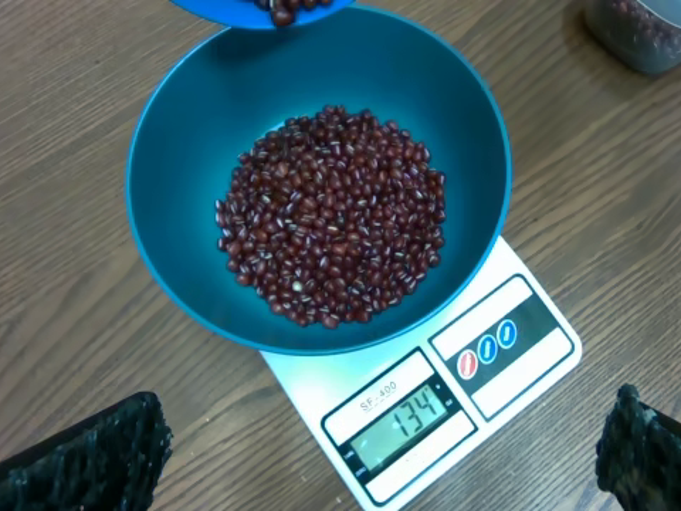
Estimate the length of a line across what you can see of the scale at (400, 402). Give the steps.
Actual span ≈ 15.4 cm
Edges: (316, 440), (545, 293)
Apparent span = sqrt((545 - 316)^2 + (440 - 293)^2) = 272 px
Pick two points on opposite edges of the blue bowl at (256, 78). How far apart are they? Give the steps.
Actual span ≈ 16.5 cm
Edges: (129, 219), (508, 149)
Apparent span = sqrt((508 - 129)^2 + (219 - 149)^2) = 385 px
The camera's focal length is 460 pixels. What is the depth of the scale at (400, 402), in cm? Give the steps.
Depth = focal length * actual span / apparent span = 460 * 15.4 / 272 = 26.0 cm
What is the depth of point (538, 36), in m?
0.346
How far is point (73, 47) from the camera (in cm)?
34.1
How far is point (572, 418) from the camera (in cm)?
27.0
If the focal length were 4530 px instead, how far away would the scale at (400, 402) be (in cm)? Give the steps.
Depth = focal length * actual span / apparent span = 4530 * 15.4 / 272 = 256.5 cm
